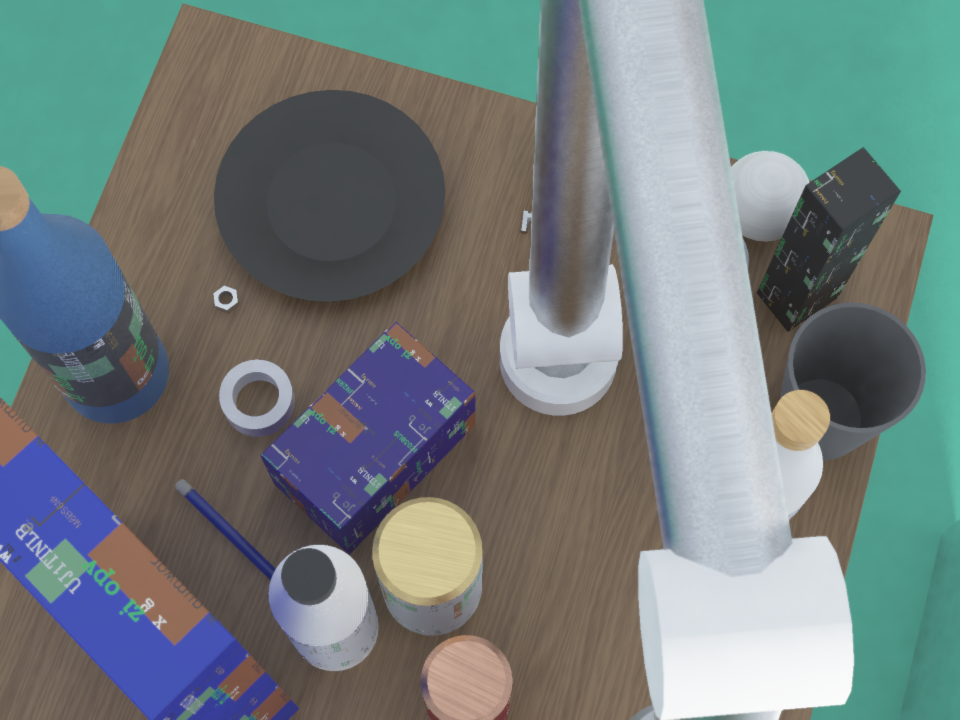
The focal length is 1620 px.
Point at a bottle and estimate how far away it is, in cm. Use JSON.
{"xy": [324, 607], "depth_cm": 91.9}
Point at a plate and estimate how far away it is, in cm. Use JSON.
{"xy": [329, 195], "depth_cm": 116.8}
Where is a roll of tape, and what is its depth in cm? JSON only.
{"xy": [250, 375], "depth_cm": 111.4}
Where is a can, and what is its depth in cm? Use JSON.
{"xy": [466, 680], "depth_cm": 92.9}
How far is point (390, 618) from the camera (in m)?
1.074
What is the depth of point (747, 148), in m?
2.074
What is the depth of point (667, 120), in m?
0.596
